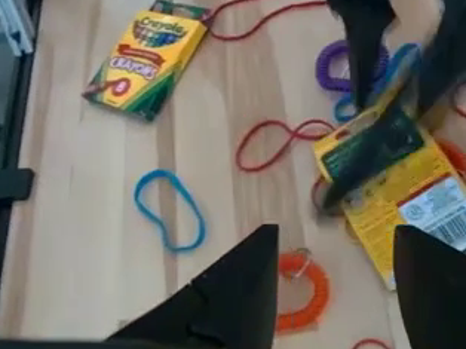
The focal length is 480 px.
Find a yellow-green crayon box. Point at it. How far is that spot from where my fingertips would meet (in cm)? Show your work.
Where the fingertips would meet: at (338, 243), depth ≈ 10.9 cm
Yellow-green crayon box: at (137, 76), depth ≈ 40.0 cm
Ahead = object depth − fingertip depth = 40.0 − 10.9 = 29.1 cm
Right of the fingertips ≈ -13.9 cm
Down from the fingertips ≈ -8.9 cm
Total distance = √(ahead² + right² + down²) = √(29.1² + (-13.9)² + (-8.9)²) = 33.5 cm
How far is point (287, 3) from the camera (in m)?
0.412
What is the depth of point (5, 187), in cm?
38.5
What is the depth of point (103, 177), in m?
0.378
